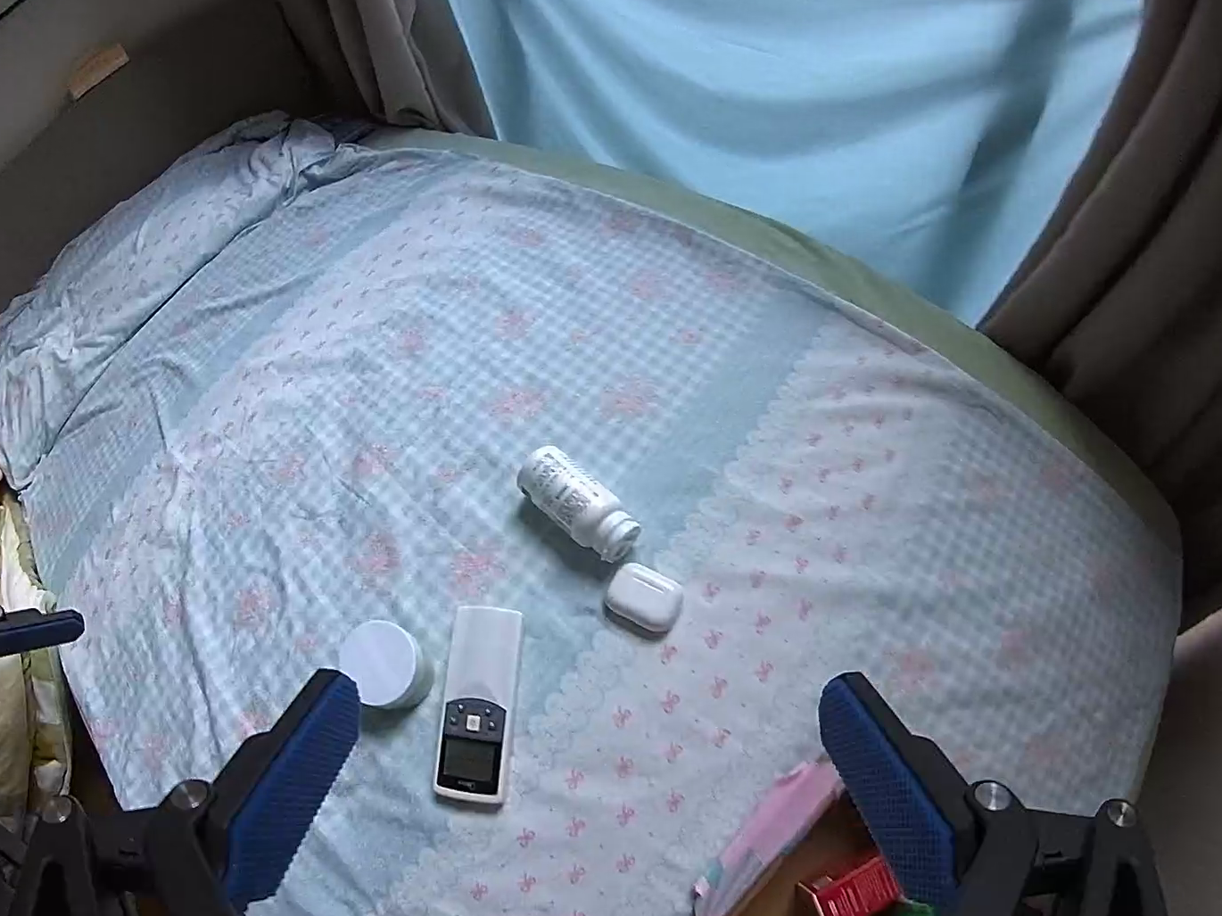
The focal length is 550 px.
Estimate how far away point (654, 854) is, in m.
0.351
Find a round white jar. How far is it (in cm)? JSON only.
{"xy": [386, 663], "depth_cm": 39.3}
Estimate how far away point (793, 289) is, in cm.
54.6
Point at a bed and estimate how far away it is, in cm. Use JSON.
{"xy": [405, 378], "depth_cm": 55.3}
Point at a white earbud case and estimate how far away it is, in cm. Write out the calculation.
Location: (644, 598)
Opposite edges: (610, 580), (679, 614)
Span in the image = √((679 - 610)² + (614 - 580)²) = 77 px
True span ≈ 6.0 cm
Distance from the camera = focal length · true span / span in the image = 550 · 6.0 / 77 = 42.9 cm
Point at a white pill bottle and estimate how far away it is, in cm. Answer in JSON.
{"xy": [576, 501], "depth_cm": 43.1}
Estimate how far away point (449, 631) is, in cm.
44.0
